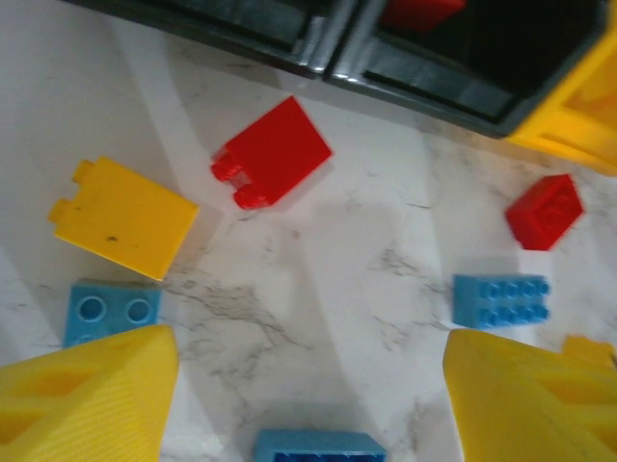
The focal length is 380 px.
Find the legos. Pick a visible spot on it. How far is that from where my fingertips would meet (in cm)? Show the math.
Where the fingertips would meet: at (311, 346), depth ≈ 9.5 cm
Legos: at (272, 155), depth ≈ 15.6 cm
Forward = object depth − fingertip depth = 15.6 − 9.5 = 6.1 cm
Right of the fingertips ≈ -1.5 cm
Down from the fingertips ≈ -6.0 cm
Total distance = √(forward² + right² + down²) = √(6.1² + (-1.5)² + (-6.0)²) = 8.7 cm
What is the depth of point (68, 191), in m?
0.153
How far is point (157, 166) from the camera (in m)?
0.167
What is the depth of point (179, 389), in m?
0.171
